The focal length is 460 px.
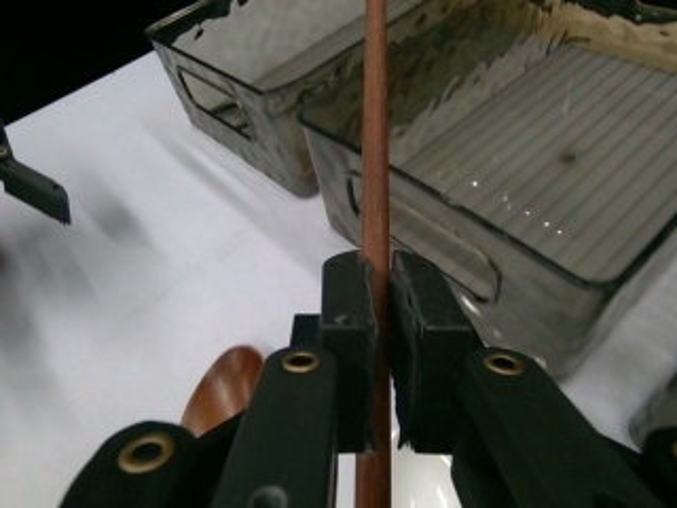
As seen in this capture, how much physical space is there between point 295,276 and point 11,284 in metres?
0.19

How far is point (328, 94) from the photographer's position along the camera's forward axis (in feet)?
0.74

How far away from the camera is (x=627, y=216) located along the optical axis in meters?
0.24

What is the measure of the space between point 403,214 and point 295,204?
0.11m

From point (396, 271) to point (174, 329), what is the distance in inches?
7.45

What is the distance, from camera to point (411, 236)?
204mm

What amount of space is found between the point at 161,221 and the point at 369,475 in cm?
26.6

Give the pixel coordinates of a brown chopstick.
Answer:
(373, 136)

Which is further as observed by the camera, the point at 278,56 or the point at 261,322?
the point at 278,56

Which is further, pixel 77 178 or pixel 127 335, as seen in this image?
pixel 77 178

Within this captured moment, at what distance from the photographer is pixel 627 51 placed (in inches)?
12.75

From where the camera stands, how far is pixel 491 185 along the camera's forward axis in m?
0.27

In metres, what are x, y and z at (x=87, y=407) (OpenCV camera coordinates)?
(-0.125, 0.077, 0.226)

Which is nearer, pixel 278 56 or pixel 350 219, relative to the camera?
pixel 350 219

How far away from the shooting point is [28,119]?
431 millimetres

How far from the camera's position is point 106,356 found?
243 mm

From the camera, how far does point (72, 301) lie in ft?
0.90

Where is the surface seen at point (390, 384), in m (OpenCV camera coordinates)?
(0.010, 0.024, 0.086)
